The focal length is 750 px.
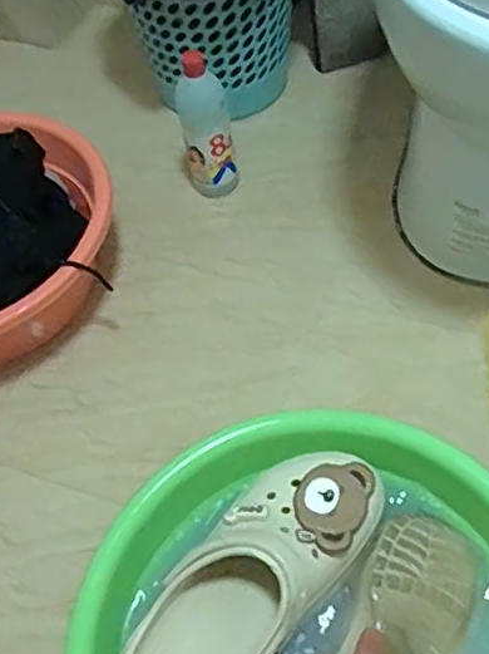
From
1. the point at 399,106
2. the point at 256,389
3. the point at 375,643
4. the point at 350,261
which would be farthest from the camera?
the point at 399,106

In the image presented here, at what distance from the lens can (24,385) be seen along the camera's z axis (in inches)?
33.84

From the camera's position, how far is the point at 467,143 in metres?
0.757

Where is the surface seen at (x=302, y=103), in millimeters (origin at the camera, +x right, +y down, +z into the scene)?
(83, -319, 1055)

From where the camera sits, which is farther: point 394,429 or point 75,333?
point 75,333

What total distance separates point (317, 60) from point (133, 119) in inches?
10.99

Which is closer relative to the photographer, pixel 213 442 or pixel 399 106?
pixel 213 442

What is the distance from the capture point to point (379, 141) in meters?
1.010

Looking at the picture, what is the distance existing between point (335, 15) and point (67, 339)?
570 mm

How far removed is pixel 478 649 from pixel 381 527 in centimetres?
11.3

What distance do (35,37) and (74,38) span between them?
93mm

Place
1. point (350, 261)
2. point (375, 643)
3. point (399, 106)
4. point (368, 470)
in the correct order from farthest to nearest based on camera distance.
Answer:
1. point (399, 106)
2. point (350, 261)
3. point (368, 470)
4. point (375, 643)

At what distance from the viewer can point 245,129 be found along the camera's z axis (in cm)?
103.5

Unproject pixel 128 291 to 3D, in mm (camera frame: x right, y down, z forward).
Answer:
(-137, -42, 900)

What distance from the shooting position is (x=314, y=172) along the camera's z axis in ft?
3.278

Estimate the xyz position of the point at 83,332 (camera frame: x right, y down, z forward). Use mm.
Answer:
(-184, 5, 874)

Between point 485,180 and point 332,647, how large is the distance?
1.553 ft

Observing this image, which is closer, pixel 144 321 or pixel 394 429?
pixel 394 429

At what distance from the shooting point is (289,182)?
992 millimetres

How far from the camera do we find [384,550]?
1.997 feet

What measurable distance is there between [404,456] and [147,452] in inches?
11.34

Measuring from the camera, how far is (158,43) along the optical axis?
95.2 centimetres

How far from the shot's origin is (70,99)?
1106mm
